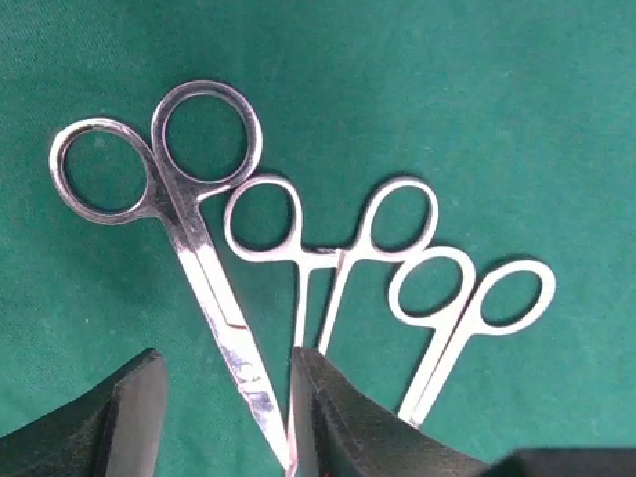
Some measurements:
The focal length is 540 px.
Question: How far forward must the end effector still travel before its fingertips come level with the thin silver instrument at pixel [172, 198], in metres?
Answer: 0.026 m

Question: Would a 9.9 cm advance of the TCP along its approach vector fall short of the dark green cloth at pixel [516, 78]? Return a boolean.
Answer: false

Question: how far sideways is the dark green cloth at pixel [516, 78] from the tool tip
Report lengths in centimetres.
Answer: right by 7.3 cm

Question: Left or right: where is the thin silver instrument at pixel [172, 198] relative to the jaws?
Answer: left

